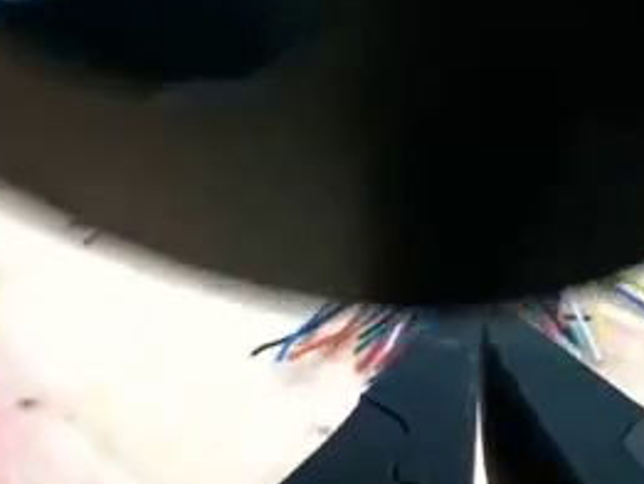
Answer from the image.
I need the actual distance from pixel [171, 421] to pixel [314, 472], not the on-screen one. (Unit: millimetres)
281 mm.
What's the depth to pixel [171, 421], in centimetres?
33.2 cm.
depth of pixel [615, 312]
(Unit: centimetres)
33.6 cm.
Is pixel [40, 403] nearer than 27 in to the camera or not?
Yep.
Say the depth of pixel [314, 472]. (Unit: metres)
0.063 m.
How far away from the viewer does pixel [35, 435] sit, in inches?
13.4 in.
